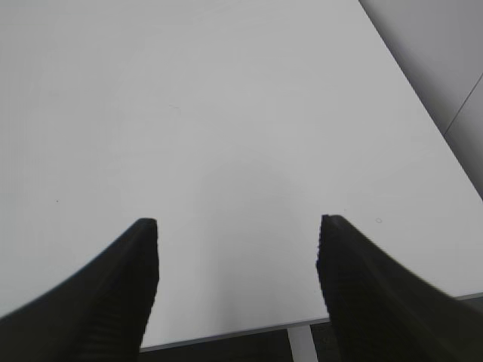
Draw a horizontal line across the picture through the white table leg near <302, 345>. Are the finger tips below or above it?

Above

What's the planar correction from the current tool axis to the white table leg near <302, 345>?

Right: 0.056 m; down: 0.201 m

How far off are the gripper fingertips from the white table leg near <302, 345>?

Around 0.245 m

